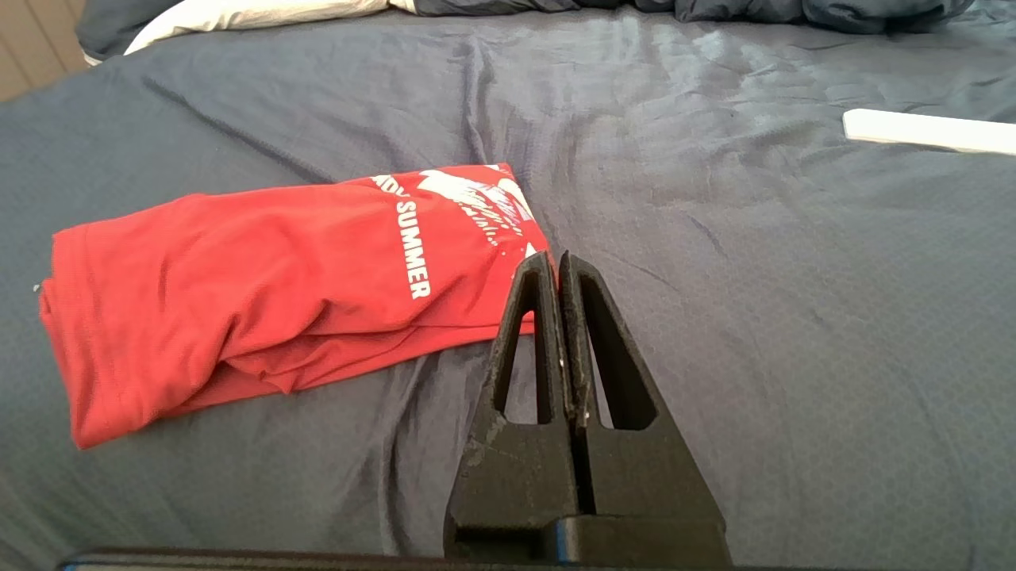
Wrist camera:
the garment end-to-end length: 29.4 cm.
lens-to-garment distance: 28.8 cm.
